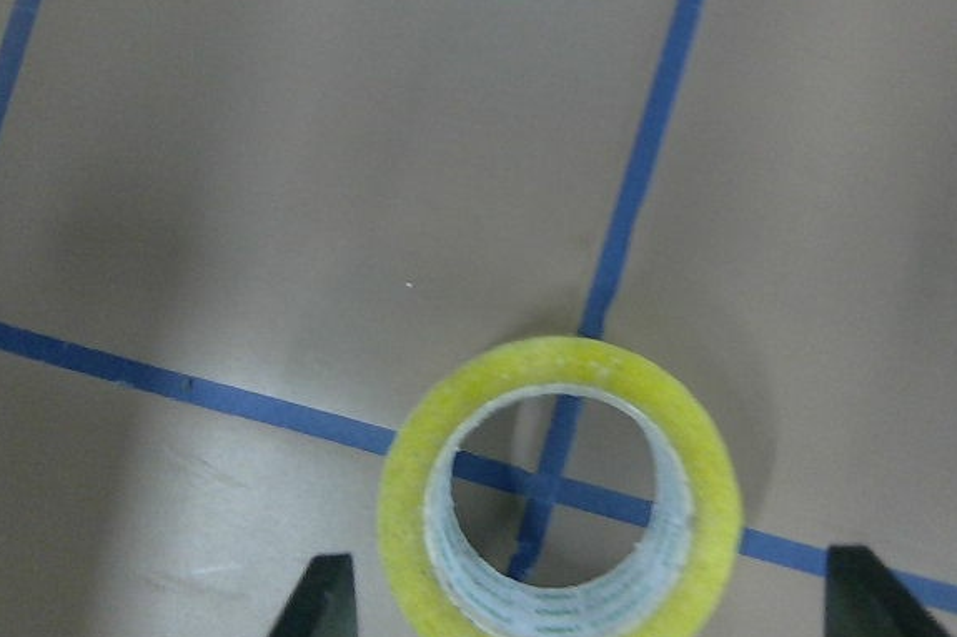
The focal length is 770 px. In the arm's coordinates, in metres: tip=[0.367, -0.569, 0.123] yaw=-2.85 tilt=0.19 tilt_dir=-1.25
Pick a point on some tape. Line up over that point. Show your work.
Tape: pixel (608, 629)
Going straight down, the gripper lands at: (565, 480)
Offset right in the image ≈ 0.011 m
Offset up in the image ≈ -0.040 m
Image right, in the arm's axes = (cos(yaw), sin(yaw)) = (cos(-2.85), sin(-2.85)) = (-0.958, -0.287)
Image up, in the arm's axes = (-sin(yaw), cos(yaw)) = (0.287, -0.958)
Move = offset right × image right + offset up × image up = 0.011 × (-0.958, -0.287) + (-0.040) × (0.287, -0.958) = (-0.022, 0.035) m
Goal = tip + move = (0.367, -0.569) + (-0.022, 0.035) = (0.345, -0.534) m
Length of the move = √((-0.022)² + 0.035²) = 0.041 m
Already lined up (within 0.02 m)? 0.041 ≥ 0.02, so no
